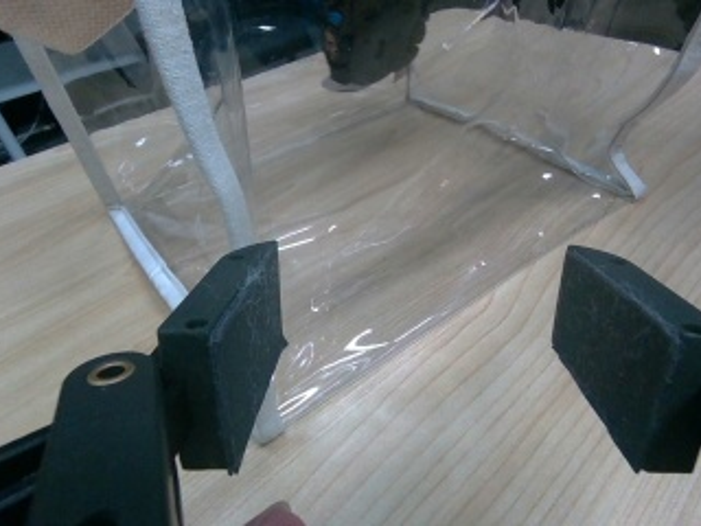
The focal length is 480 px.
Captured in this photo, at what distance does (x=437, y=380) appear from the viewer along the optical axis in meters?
0.193

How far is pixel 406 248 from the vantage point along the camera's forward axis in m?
0.255

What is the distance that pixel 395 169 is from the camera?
0.315m

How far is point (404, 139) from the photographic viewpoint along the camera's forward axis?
344mm

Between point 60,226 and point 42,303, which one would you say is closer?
point 42,303

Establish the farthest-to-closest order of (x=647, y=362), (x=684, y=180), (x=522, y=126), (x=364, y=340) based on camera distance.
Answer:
1. (x=522, y=126)
2. (x=684, y=180)
3. (x=364, y=340)
4. (x=647, y=362)

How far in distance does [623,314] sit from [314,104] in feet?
1.191

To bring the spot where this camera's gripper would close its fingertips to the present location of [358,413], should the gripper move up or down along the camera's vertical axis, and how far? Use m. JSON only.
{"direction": "down", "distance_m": 0.052}

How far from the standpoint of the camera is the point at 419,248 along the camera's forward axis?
25.4 cm

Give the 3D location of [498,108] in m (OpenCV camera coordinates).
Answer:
(0.117, -0.122, 0.368)

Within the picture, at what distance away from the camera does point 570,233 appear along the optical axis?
0.251 metres

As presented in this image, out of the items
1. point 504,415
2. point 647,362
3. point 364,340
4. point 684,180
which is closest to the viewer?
point 647,362

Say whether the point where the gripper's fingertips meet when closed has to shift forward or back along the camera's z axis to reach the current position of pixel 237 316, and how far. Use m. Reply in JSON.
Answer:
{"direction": "back", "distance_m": 0.033}

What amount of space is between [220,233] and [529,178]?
19.2cm

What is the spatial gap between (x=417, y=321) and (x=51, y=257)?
0.213 metres

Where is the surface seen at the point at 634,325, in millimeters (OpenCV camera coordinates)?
(47, 10, 76)

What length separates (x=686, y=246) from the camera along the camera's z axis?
0.235 meters

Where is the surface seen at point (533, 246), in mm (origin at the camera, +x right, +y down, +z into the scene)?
(97, -9, 246)

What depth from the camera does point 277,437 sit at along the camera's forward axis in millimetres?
182

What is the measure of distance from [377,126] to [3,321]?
10.42 inches

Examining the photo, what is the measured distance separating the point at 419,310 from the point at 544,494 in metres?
0.093

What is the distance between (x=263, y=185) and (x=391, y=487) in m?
0.211

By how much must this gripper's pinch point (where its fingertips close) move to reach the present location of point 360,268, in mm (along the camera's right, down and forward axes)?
(-11, -4, 136)

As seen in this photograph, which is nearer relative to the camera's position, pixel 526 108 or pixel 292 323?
pixel 292 323

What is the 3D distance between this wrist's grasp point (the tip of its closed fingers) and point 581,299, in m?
0.035

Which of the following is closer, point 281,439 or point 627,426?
point 627,426

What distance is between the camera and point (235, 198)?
0.381 feet
